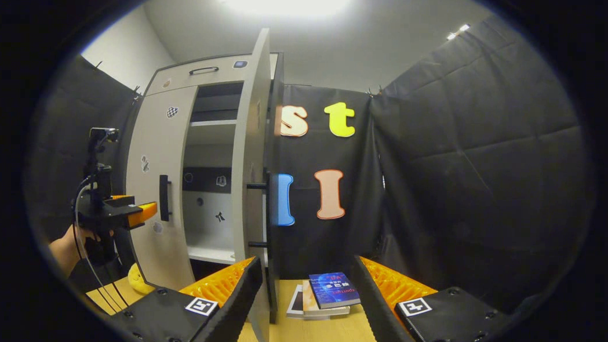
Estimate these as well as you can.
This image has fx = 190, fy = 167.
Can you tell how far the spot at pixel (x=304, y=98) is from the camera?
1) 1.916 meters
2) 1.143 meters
2
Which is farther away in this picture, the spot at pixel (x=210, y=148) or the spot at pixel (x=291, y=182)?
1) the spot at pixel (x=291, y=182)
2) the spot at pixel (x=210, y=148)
1
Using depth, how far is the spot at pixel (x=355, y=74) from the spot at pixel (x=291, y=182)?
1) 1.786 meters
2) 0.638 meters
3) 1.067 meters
3
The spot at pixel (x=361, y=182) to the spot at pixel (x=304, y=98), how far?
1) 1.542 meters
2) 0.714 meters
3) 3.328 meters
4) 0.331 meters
2
